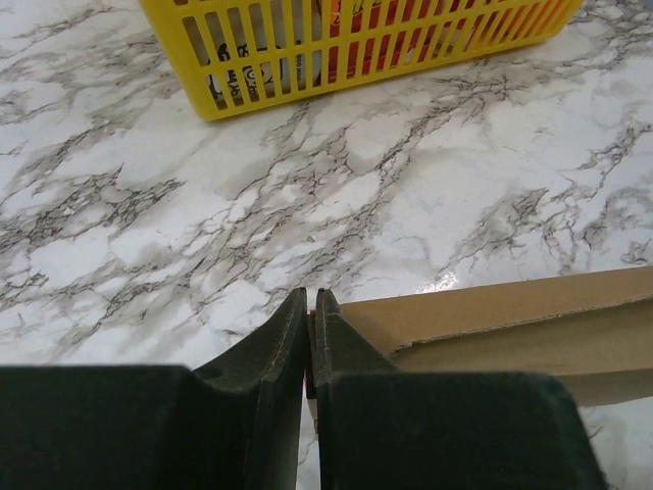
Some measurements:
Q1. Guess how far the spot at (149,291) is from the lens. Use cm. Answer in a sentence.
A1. The estimated depth of the spot at (149,291) from the camera is 28.8 centimeters.

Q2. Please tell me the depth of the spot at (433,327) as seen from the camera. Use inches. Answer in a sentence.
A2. The camera is separated from the spot at (433,327) by 5.6 inches.

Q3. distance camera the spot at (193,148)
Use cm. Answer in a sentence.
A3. The camera sees the spot at (193,148) at a depth of 34.6 centimeters.

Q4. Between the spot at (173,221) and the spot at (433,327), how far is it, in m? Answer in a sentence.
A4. The Euclidean distance from the spot at (433,327) to the spot at (173,221) measures 0.240 meters.

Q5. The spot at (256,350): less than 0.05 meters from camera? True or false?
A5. False.

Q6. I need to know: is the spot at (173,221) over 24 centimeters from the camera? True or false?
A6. True.

